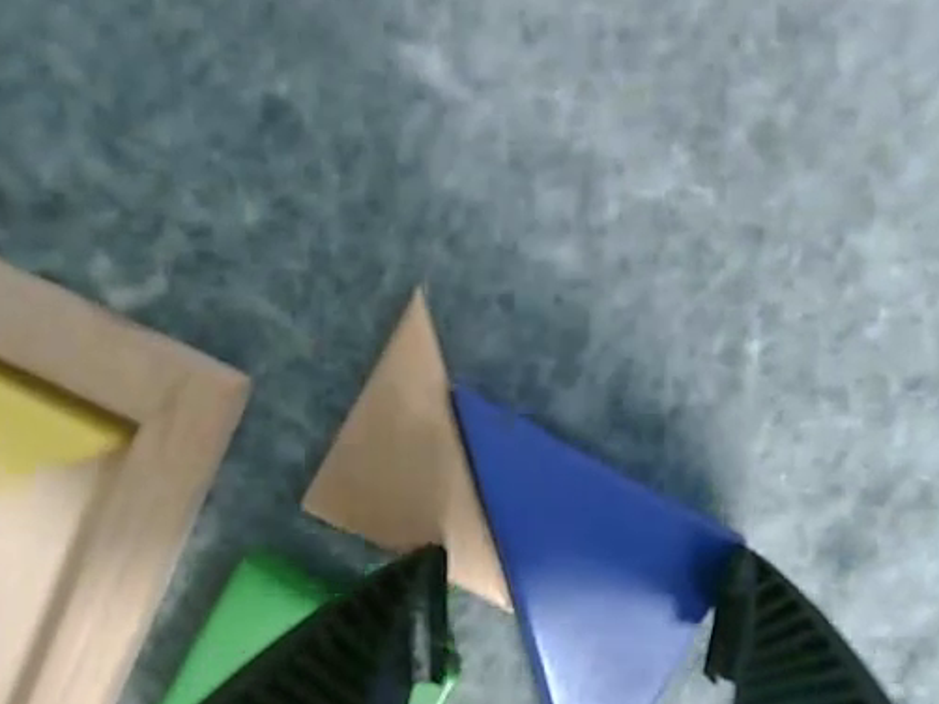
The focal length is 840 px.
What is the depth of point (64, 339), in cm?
11.1
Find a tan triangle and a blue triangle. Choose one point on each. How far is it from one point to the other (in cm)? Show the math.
Tan triangle: pixel (391, 484), depth: about 12.3 cm
Blue triangle: pixel (610, 564), depth: about 11.6 cm
Gap across the image: about 3.3 cm
Depth gap = 12.3 - 11.6 = 0.7 cm
Total distance = sqrt(gap across the image^2 + depth gap^2) = sqrt(3.3^2 + 0.7^2) = 3.4 cm
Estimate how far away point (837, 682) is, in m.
0.094
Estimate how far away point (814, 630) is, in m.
0.101
